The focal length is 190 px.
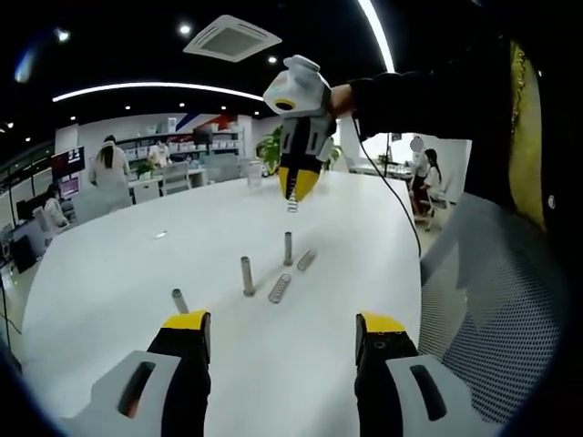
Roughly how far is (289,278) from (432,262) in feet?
0.922

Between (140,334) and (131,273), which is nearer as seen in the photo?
(140,334)

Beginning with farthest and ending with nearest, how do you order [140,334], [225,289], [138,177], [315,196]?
[138,177], [315,196], [225,289], [140,334]

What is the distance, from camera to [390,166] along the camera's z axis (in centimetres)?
286.4

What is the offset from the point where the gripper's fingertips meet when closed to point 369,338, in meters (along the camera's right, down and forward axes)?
(0.036, -0.004, -0.040)

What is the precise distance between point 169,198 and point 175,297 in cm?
91.4

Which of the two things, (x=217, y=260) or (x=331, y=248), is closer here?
(x=217, y=260)

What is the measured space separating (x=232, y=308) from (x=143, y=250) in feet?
0.992

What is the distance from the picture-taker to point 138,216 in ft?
2.035

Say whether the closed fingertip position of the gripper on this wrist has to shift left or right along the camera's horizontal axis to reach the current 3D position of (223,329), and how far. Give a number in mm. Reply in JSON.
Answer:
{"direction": "left", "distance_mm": 79}

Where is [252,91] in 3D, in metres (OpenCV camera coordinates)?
(-0.949, -3.703, 4.302)

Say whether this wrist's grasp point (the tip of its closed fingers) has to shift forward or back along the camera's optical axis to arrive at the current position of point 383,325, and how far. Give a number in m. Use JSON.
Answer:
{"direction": "back", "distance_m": 0.032}

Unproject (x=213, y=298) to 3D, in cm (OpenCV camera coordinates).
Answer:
(-10.4, 10.2, 24.5)

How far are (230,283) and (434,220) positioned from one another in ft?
12.573

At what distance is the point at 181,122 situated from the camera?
467.5 centimetres

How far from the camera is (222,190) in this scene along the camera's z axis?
3.346ft

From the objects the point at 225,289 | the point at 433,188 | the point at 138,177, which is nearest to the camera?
the point at 225,289

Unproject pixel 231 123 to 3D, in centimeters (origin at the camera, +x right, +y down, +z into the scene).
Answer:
(-195.6, -362.1, 591.0)

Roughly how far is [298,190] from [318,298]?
0.153m

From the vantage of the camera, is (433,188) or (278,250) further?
(433,188)

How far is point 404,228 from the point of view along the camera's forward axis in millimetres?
484

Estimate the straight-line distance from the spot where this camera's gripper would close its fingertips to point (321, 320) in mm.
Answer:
117

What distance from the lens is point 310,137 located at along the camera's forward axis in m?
0.248

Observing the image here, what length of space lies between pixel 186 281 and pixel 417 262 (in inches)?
16.85

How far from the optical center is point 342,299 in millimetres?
245

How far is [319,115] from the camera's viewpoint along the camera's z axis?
23.1cm

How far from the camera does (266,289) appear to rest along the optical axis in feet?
0.881
